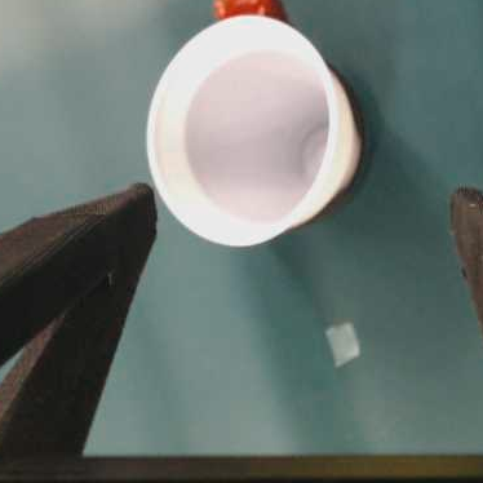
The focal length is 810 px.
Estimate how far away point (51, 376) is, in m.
0.098
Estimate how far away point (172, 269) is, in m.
0.379
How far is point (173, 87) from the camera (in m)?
0.299
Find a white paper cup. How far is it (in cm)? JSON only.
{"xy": [253, 141], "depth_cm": 33.7}
